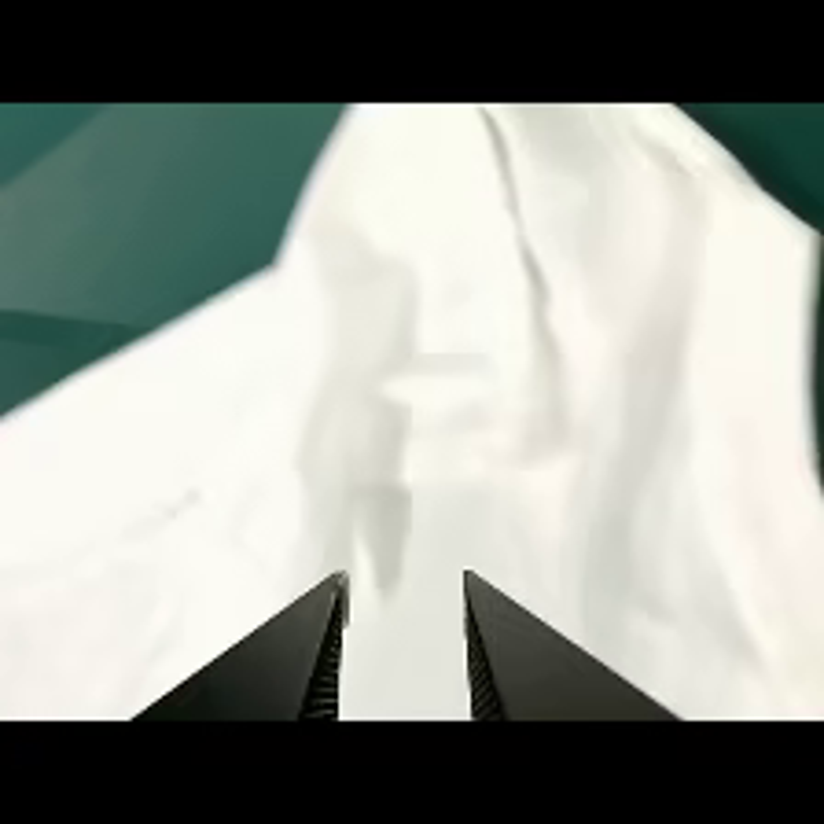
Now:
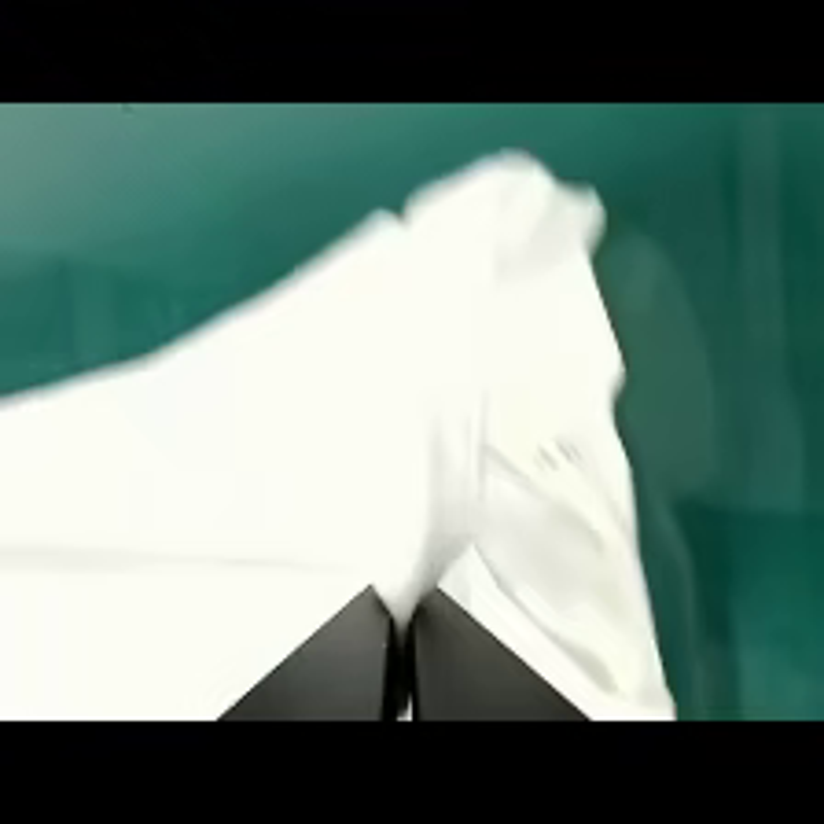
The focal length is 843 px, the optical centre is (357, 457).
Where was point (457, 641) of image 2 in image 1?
on the gripper
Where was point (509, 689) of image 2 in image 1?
on the gripper
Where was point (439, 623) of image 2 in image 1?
on the gripper
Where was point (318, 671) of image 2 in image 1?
on the gripper
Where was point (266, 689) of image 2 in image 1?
on the gripper
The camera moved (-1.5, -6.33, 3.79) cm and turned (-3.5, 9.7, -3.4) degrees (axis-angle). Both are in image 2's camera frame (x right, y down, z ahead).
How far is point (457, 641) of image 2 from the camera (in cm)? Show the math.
Same point in image 1: it moves with the camera, so can't triangulate
Estimated depth ~ 15.4 cm
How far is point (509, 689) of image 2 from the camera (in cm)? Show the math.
Same point in image 1: it moves with the camera, so can't triangulate
Estimated depth ~ 13.5 cm
